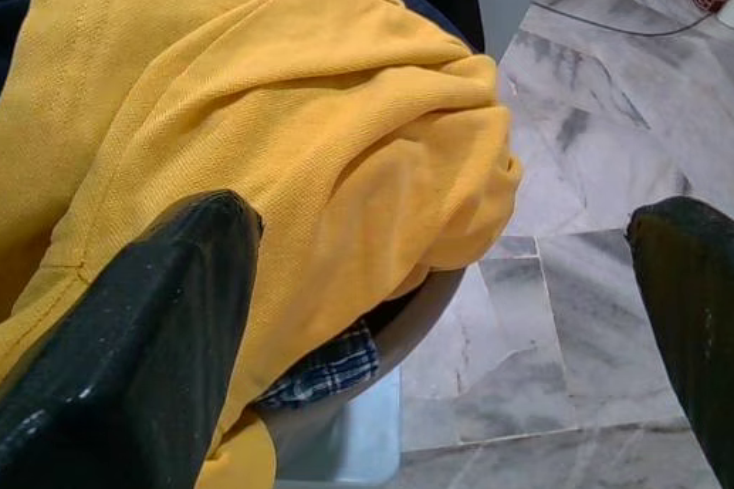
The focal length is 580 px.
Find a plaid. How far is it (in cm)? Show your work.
Location: (342, 363)
Edges: (279, 407), (373, 343)
Size in the image = sqrt((373 - 279)^2 + (407 - 343)^2) = 114 px
Actual size ≈ 4.4 cm
Depth = focal length * actual size / size in the image = 580 * 4.4 / 114 = 22.4 cm
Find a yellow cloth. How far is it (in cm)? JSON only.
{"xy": [181, 70], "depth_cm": 19.5}
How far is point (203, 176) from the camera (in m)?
0.18
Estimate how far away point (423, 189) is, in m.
0.22
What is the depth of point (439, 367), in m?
0.91
